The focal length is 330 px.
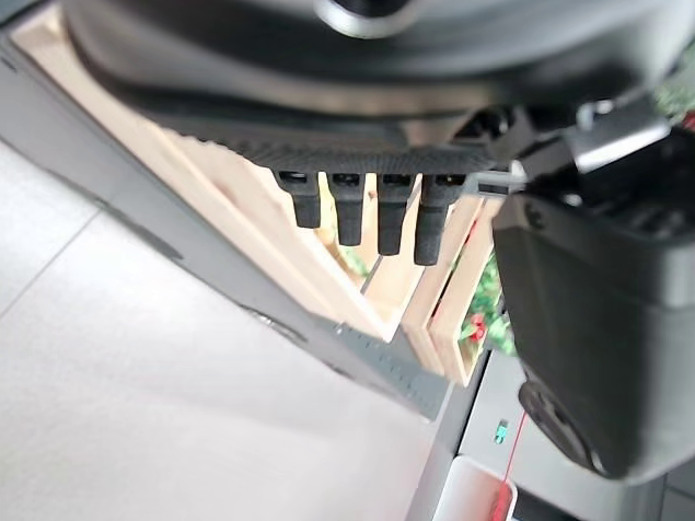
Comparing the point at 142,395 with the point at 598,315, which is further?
the point at 142,395

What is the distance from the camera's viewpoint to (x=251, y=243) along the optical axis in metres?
0.32

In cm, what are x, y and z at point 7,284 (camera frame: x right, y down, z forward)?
(-51.8, 3.6, 52.3)

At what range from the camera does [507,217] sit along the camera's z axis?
0.238 ft

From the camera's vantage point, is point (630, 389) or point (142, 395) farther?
point (142, 395)

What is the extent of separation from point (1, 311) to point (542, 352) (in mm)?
731

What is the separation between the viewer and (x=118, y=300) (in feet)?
2.18

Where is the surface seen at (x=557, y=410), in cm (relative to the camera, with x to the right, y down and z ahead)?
(5.3, 3.8, 8.0)

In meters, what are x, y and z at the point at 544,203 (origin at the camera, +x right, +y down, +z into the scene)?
(0.038, -0.011, 0.062)

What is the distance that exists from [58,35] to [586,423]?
0.28 meters

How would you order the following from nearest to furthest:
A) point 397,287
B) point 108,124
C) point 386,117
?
point 386,117
point 108,124
point 397,287

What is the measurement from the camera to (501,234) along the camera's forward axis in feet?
0.25

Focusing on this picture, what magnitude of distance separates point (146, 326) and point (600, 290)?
0.82 meters

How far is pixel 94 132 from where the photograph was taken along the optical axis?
0.26 meters

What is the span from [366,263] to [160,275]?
493 mm

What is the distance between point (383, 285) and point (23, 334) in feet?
1.94

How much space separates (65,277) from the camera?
1.921 feet

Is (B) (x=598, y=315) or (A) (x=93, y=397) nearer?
(B) (x=598, y=315)

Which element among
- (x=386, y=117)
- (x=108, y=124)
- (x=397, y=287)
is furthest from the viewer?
(x=397, y=287)

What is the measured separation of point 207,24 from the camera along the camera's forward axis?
0.148 feet

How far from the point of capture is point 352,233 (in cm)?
15.8

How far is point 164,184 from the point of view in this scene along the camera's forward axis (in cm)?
28.3

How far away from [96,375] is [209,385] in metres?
0.29
